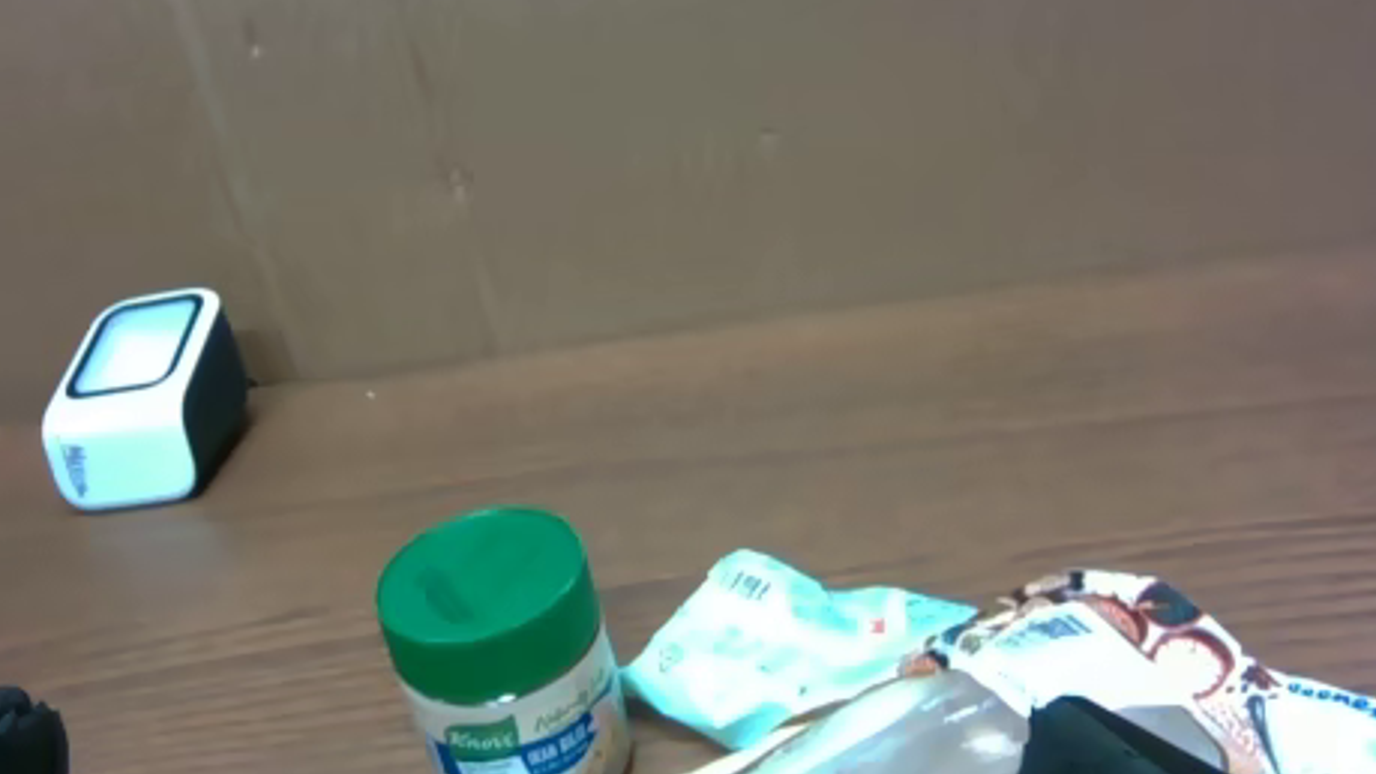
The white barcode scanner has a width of 12.2 centimetres.
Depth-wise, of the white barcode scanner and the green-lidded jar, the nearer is the green-lidded jar.
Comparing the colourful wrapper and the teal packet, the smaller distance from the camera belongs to the colourful wrapper.
